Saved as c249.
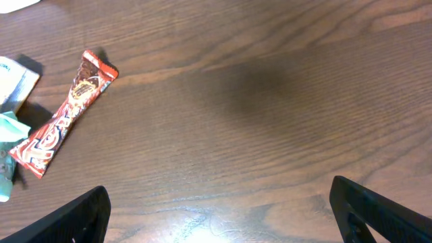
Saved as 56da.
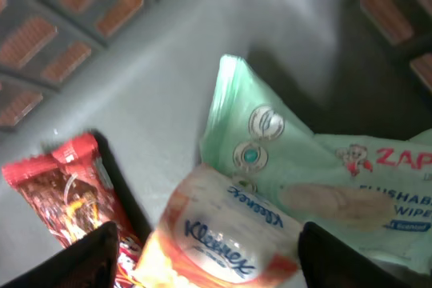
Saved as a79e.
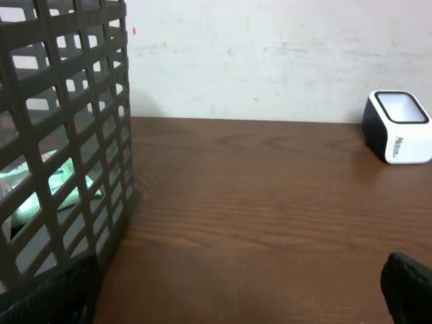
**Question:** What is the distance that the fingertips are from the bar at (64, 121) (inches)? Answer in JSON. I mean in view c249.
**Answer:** {"value_in": 10.9}

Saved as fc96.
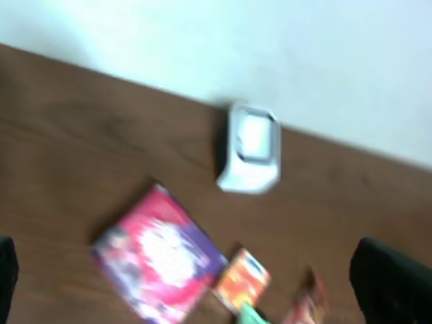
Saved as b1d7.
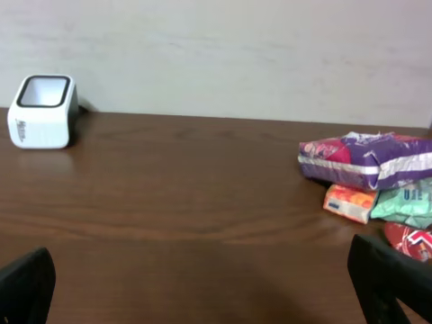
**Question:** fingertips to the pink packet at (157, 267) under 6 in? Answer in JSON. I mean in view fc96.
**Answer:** {"value": false}

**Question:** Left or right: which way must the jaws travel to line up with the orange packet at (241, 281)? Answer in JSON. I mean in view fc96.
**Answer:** {"value": "right"}

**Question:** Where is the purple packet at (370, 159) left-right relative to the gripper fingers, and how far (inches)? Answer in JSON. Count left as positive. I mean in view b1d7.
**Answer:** {"left_in": -7.9}

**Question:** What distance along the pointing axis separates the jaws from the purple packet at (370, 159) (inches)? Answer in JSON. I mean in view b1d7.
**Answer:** {"value_in": 9.2}

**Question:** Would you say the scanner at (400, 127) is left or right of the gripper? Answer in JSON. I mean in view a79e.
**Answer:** {"value": "right"}

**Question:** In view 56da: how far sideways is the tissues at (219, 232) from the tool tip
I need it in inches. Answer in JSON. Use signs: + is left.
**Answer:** {"left_in": -0.2}

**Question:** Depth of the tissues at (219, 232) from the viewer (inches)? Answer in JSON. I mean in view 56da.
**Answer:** {"value_in": 3.7}

